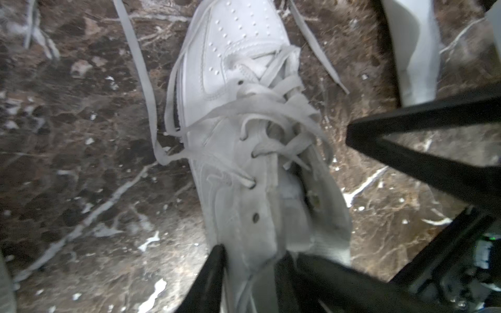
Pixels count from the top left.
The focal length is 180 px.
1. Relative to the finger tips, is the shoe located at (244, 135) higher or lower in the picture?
higher
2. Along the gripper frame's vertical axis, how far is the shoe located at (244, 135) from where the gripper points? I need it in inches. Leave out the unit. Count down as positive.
-2.1
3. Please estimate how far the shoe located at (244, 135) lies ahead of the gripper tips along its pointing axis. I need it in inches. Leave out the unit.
0.9
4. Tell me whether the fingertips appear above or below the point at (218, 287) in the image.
above
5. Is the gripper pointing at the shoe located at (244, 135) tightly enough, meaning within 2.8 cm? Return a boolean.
false
